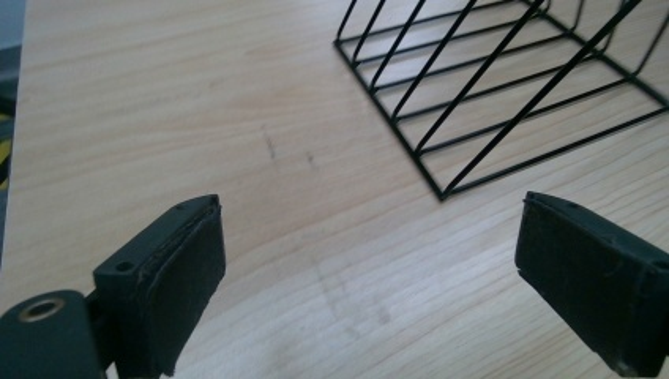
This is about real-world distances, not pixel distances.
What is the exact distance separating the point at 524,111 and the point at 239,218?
152 mm

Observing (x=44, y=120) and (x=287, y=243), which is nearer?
(x=287, y=243)

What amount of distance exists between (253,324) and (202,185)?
3.38 inches

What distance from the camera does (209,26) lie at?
0.286 m

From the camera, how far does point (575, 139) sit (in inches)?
8.68

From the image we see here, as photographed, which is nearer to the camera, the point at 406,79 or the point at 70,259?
the point at 70,259

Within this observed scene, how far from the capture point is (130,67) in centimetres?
25.6

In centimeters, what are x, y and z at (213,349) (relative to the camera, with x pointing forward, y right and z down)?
(15.2, -5.3, 7.2)

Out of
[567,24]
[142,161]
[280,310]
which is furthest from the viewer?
[567,24]

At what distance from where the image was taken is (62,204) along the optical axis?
0.191 meters

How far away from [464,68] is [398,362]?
21.2 cm

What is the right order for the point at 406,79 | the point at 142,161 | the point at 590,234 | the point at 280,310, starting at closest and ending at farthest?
the point at 590,234 < the point at 280,310 < the point at 142,161 < the point at 406,79

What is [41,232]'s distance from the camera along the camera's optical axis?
18.1 centimetres

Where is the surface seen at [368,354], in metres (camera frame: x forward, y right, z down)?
(0.151, 0.016, 0.073)

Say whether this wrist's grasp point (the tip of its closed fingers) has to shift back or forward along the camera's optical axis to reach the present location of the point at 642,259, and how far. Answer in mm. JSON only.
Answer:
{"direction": "back", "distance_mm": 53}

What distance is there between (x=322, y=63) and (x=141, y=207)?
16.1 cm

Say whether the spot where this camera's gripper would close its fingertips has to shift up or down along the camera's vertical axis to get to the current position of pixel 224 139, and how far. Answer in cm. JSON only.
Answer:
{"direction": "up", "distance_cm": 3.8}

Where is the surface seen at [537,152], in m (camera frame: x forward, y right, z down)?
(0.215, 0.129, -0.023)

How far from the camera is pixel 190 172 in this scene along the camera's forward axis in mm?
204

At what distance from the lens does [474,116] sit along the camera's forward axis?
0.231 metres

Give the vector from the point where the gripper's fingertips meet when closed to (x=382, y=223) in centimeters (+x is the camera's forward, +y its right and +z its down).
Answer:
(7.4, 1.6, 1.2)

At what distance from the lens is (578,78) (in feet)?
0.830

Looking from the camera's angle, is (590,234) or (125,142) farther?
(125,142)

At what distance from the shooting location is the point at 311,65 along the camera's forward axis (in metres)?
0.259

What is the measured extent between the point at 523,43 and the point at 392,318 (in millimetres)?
248

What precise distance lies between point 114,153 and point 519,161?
0.826 feet

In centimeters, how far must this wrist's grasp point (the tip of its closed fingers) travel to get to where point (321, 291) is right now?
7.1
